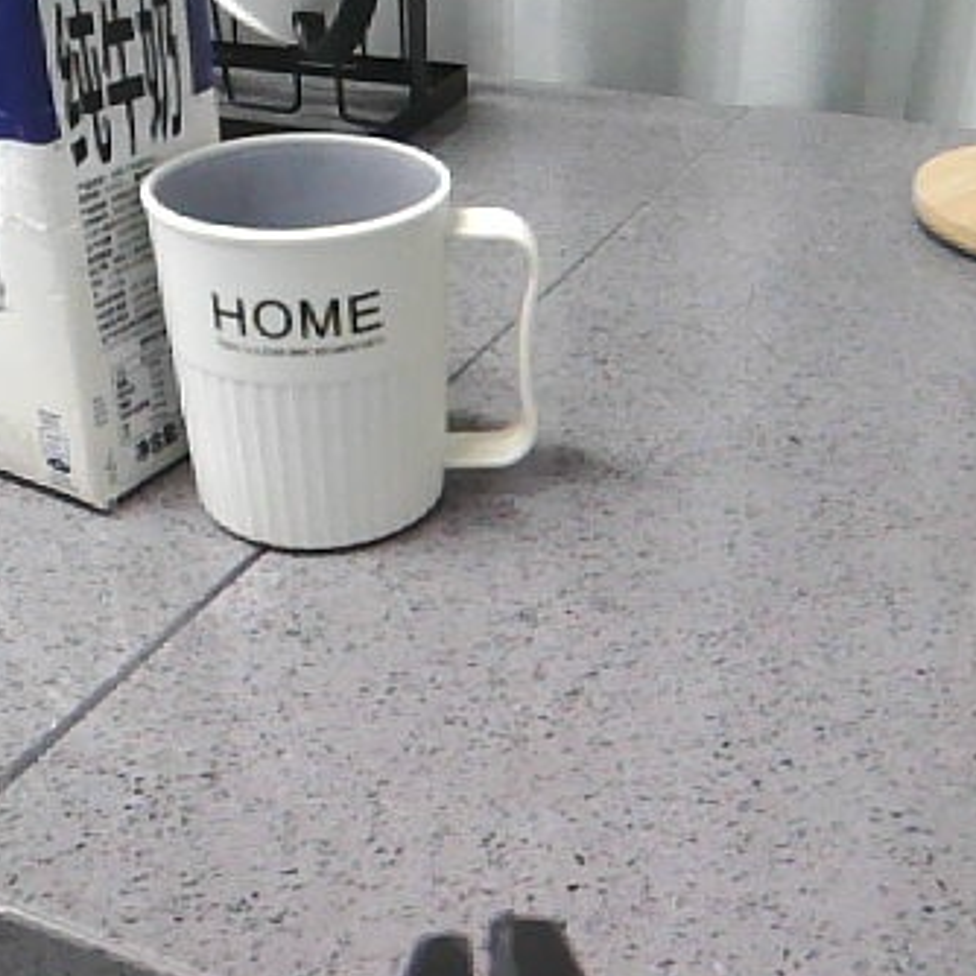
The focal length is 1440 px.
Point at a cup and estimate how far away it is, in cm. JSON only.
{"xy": [299, 244], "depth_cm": 35.7}
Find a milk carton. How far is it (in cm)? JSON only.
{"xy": [18, 97], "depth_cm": 36.0}
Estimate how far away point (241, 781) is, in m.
0.338
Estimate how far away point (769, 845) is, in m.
0.319
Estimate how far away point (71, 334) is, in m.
0.396
